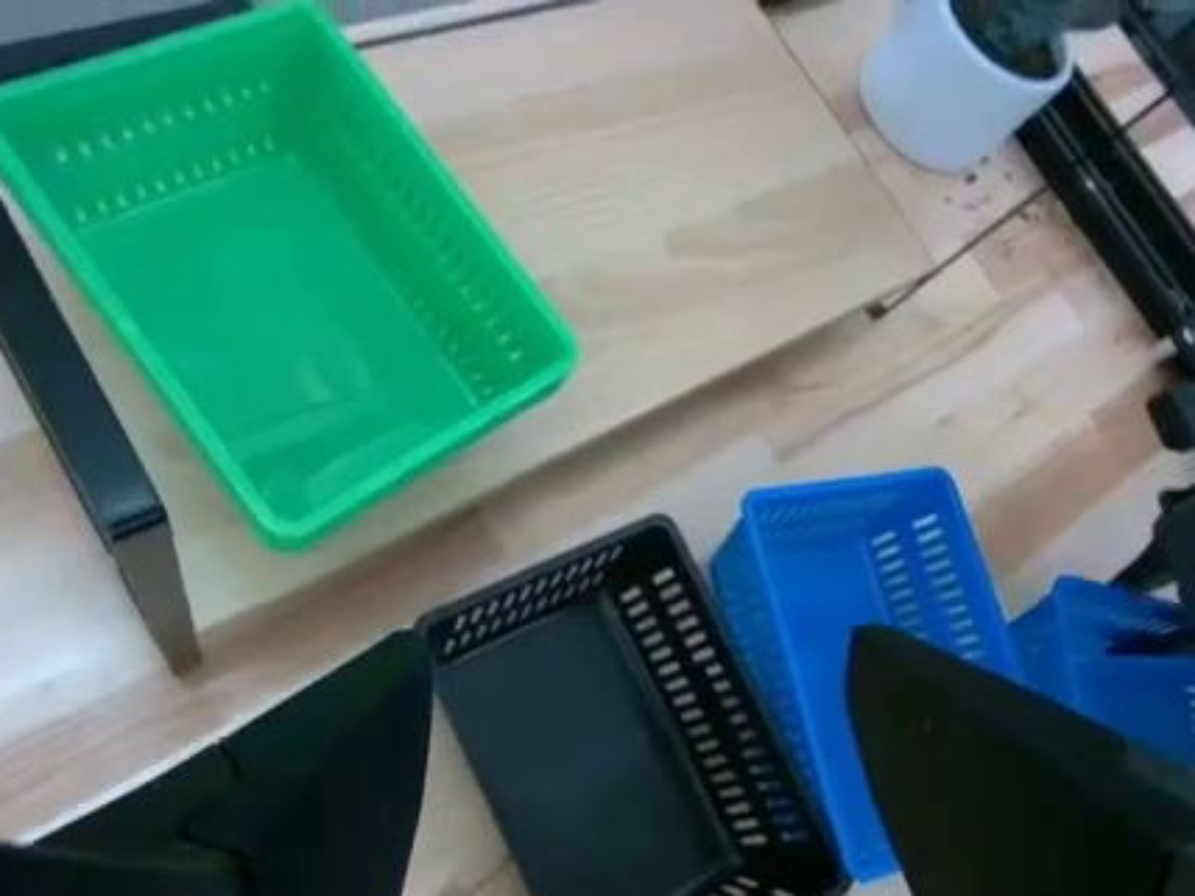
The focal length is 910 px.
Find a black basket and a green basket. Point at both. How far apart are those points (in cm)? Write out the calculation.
Black basket: pixel (624, 752), depth ≈ 37.6 cm
Green basket: pixel (308, 288), depth ≈ 32.4 cm
Gap in the image plane ≈ 21.5 cm
Depth gap = 37.6 − 32.4 = 5.2 cm
Distance = √(gap in the image plane² + depth gap²) = √(21.5² + 5.2²) = 22.1 cm
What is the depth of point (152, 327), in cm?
30.2
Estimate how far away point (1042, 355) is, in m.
0.551
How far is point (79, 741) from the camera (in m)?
0.310
